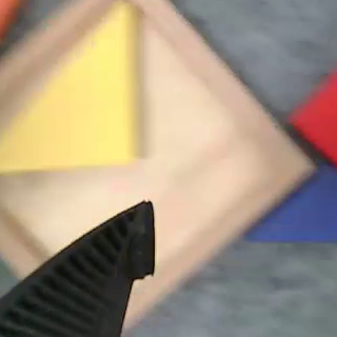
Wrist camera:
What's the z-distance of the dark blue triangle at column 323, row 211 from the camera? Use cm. Around 20.9 centimetres
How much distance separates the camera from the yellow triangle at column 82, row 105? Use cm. Around 21.6 centimetres
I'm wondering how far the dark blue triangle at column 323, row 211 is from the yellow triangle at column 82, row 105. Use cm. Around 11.6 centimetres
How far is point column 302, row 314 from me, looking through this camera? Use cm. Around 22.5 centimetres
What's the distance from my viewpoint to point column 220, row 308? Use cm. Around 22.7 centimetres
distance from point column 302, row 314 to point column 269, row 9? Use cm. Around 14.0 centimetres
